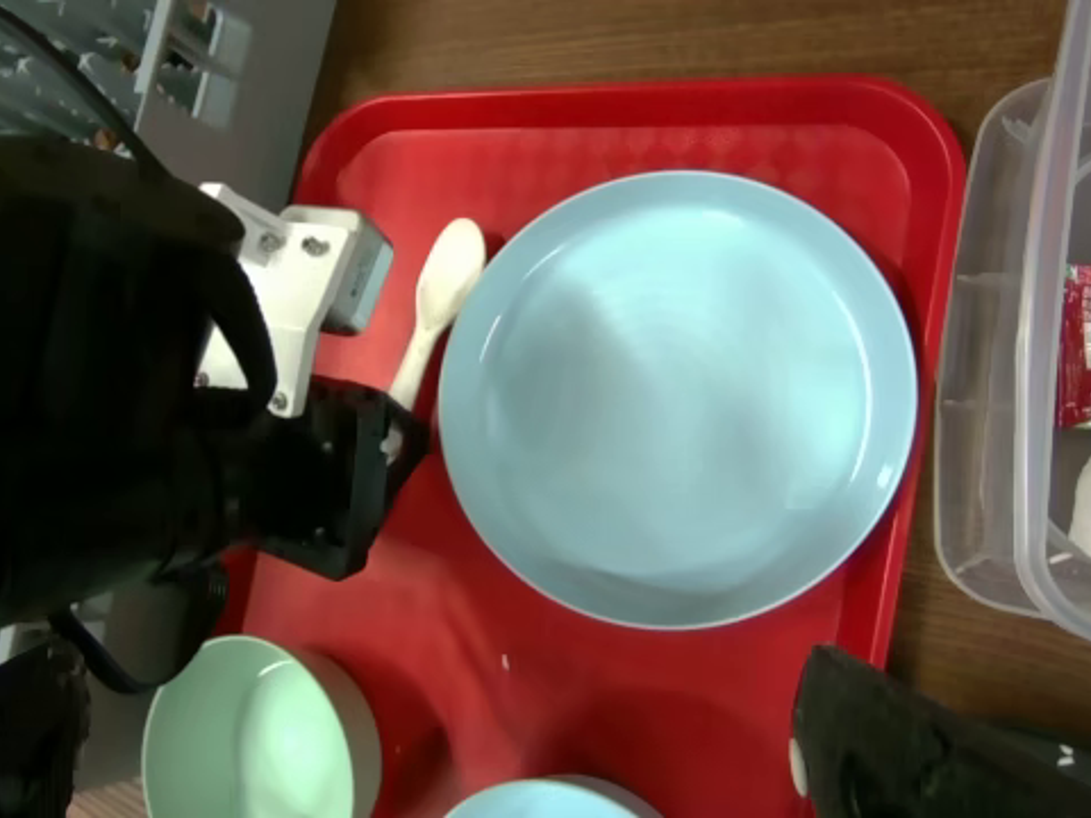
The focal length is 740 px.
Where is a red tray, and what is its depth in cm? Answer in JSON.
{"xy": [517, 689], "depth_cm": 32.1}
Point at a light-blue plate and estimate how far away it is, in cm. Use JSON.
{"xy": [678, 401], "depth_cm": 30.6}
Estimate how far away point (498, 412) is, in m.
0.337
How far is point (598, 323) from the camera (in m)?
0.324
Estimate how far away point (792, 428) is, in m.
0.286
